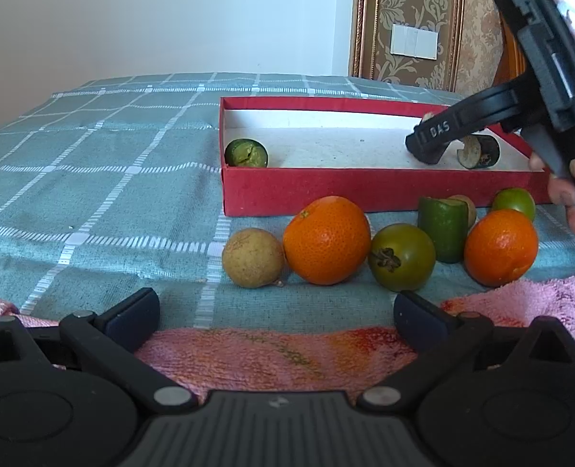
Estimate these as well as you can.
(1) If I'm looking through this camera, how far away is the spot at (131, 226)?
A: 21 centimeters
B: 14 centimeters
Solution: A
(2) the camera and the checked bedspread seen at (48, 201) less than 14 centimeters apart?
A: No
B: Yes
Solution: A
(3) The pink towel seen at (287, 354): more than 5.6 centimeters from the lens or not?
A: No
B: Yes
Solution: B
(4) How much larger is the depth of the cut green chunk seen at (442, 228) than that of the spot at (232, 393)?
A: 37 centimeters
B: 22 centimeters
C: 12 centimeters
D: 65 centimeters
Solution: C
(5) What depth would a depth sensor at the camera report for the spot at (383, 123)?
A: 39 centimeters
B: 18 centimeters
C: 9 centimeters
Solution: A
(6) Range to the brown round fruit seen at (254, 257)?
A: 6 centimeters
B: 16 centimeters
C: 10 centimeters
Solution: B
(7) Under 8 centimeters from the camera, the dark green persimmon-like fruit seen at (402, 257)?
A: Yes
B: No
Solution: B
